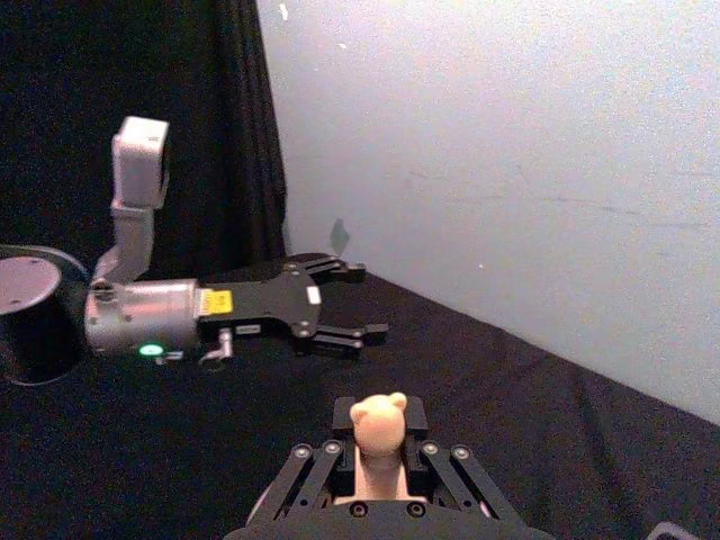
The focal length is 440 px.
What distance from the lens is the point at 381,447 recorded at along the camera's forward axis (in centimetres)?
14.0

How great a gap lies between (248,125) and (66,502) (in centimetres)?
74.3

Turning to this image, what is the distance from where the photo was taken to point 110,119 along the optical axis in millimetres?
821

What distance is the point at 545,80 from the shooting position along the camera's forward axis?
1.481ft

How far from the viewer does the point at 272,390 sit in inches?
18.58

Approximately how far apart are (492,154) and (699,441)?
348mm

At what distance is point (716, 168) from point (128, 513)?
534 mm

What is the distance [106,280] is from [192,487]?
0.583ft

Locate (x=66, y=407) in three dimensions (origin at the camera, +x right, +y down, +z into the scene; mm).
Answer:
(-299, 142, 453)

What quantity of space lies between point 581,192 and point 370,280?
377mm

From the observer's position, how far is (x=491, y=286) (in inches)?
22.74

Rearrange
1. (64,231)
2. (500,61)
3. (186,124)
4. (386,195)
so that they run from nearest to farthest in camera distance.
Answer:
(500,61) → (386,195) → (64,231) → (186,124)

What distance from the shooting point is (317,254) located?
89.4 centimetres

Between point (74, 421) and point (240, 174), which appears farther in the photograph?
point (240, 174)

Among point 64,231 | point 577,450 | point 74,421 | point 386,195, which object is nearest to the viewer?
point 577,450

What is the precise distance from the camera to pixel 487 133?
524 millimetres

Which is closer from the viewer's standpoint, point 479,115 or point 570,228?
point 570,228

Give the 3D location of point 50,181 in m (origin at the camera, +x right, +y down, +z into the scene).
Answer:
(-0.556, -0.160, 0.794)

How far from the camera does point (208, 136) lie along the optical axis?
3.036 ft

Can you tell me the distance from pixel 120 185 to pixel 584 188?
16.36 inches

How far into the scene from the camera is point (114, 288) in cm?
31.0

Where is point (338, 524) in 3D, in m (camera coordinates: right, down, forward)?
(-0.004, 0.054, 0.093)
